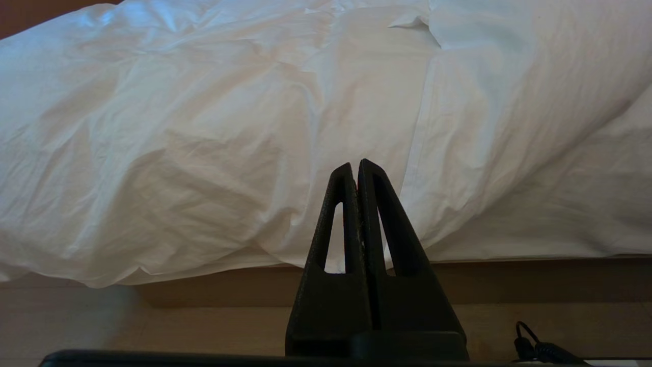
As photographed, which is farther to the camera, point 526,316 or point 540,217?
point 526,316

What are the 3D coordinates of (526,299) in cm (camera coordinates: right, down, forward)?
(48.6, 27.2, 80.4)

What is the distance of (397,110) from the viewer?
1.271ft

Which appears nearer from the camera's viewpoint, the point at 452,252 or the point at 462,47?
the point at 462,47

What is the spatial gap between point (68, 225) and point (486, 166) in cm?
53.6

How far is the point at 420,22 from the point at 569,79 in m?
0.256

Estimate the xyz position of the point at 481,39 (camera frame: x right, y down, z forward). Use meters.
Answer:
(0.198, -0.192, 0.425)

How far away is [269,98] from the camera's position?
1.375 ft

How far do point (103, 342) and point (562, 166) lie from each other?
3.487 ft

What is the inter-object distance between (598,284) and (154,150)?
0.958 meters

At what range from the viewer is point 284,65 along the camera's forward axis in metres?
0.471

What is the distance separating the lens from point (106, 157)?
44.1cm

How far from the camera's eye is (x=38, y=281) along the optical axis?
99.6cm

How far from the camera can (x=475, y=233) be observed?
51.4cm

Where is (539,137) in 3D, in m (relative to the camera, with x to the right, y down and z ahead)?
(0.230, -0.056, 0.358)

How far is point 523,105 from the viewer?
0.354 metres

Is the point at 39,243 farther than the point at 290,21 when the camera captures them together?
No

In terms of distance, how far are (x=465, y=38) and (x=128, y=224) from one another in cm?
52.1

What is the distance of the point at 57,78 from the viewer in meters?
0.491

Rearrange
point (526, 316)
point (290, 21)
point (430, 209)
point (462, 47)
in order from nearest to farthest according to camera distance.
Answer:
point (430, 209)
point (462, 47)
point (290, 21)
point (526, 316)

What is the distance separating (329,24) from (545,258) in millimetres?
536

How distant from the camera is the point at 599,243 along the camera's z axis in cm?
50.2

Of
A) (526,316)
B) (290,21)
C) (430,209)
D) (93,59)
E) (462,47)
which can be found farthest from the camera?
(526,316)
